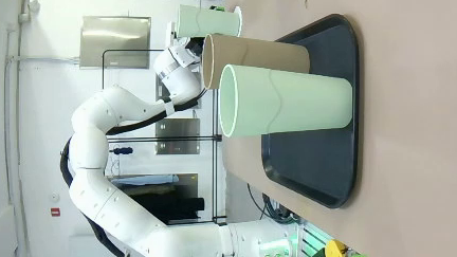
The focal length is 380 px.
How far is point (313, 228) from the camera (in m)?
0.892
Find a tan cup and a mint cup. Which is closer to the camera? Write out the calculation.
Tan cup: pixel (223, 50), depth ≈ 53.8 cm
Mint cup: pixel (263, 101), depth ≈ 42.4 cm
Comparison: 42.4 < 53.8
Closer to the camera: mint cup
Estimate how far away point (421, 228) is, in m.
0.352
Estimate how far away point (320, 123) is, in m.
0.466
